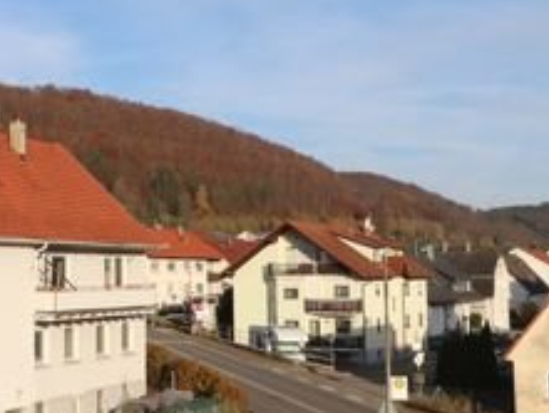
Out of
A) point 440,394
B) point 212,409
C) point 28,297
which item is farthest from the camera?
point 440,394

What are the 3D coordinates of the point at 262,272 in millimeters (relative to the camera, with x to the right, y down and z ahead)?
(-928, 4356, 68022)

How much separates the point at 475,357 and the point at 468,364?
0.52 meters

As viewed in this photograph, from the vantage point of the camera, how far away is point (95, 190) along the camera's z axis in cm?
3834

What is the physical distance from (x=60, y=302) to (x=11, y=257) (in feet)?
10.4

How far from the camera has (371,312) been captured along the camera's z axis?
66.4 meters

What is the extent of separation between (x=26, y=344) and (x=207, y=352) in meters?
33.5

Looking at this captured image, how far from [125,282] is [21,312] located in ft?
27.0

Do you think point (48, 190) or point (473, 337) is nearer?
point (48, 190)

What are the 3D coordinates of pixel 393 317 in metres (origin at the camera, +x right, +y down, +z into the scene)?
(7.58, 7.24, 69.31)

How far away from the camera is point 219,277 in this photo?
7523cm

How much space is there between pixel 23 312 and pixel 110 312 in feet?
19.8

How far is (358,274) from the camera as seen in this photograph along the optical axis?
2590 inches

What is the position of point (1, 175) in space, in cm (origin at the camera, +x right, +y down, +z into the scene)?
(-892, -99, 3228)

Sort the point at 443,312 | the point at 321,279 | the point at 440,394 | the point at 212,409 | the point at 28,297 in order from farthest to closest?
the point at 443,312 → the point at 321,279 → the point at 440,394 → the point at 212,409 → the point at 28,297

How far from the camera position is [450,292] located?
264 ft

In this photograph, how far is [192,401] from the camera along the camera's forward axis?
1451 inches

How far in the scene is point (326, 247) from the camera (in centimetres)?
6636

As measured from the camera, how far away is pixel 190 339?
70452 mm

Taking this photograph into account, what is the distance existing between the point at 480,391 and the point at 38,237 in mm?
28958

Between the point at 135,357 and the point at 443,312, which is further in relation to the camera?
the point at 443,312

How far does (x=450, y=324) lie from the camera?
8027 cm

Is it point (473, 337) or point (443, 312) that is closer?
point (473, 337)
